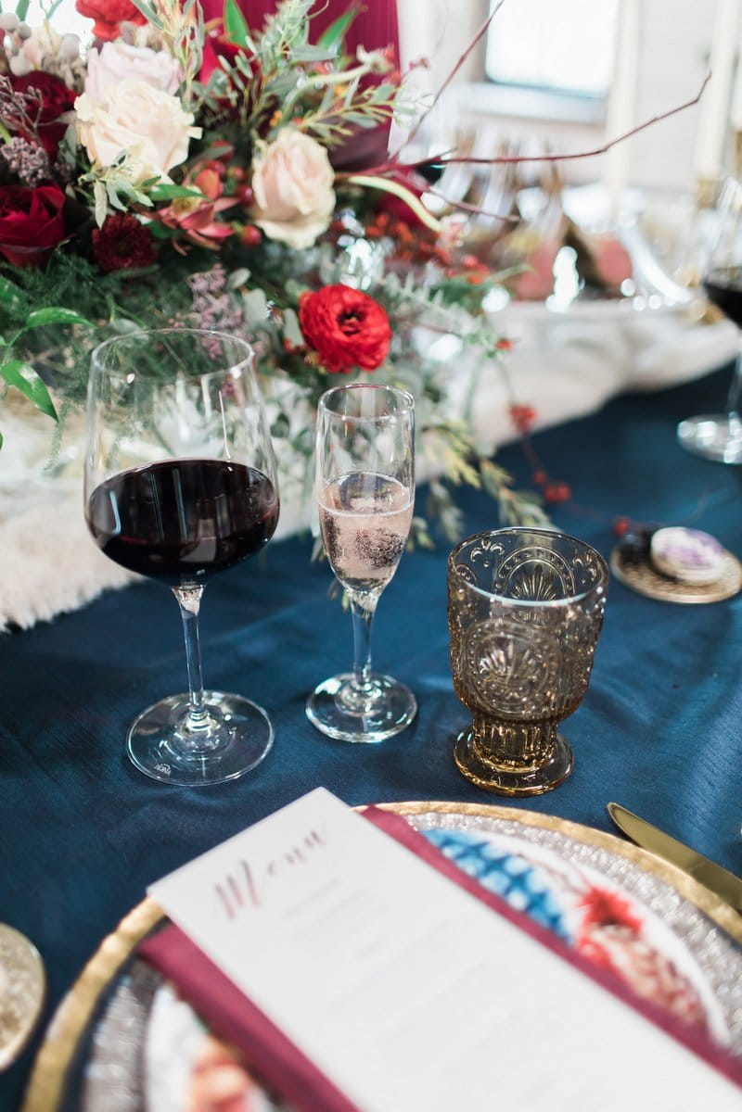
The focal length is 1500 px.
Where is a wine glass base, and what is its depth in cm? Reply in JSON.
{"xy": [196, 754], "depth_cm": 80.7}
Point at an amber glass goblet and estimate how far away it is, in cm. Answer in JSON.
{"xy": [522, 650], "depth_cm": 74.7}
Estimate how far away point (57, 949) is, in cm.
68.6
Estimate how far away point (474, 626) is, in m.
0.75
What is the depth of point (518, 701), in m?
0.76
